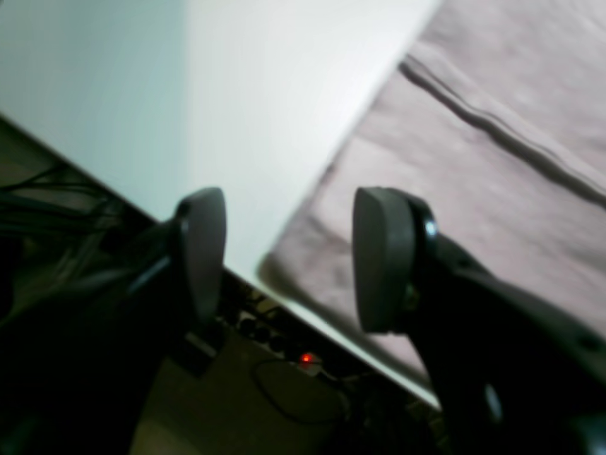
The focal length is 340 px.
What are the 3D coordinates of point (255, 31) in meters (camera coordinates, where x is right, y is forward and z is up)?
(-0.028, 0.199, 0.114)

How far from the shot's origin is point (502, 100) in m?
0.19

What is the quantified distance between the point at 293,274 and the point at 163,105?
119 mm

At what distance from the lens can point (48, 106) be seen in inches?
7.48

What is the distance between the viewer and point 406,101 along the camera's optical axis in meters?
0.19

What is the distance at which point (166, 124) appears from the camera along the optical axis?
0.19 meters

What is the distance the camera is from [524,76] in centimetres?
19.6

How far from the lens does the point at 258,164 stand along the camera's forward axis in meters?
0.19

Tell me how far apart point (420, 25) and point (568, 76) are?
0.290 feet

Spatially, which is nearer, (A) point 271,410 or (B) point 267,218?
(B) point 267,218

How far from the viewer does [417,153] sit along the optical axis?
188mm

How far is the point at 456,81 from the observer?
195 millimetres

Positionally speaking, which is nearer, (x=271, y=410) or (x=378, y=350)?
(x=378, y=350)

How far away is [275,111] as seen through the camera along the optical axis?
0.627 feet

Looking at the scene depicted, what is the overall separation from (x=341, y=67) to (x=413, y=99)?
44 mm

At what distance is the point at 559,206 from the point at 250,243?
16.7 centimetres

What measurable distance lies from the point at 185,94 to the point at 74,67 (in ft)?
0.22

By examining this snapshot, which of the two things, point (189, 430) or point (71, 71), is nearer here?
point (71, 71)

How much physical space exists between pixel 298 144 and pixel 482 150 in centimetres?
10.0

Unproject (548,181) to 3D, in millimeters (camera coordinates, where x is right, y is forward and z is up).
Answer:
(133, 188, 25)

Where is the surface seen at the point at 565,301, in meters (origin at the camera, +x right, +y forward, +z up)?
(0.141, 0.186, -0.040)
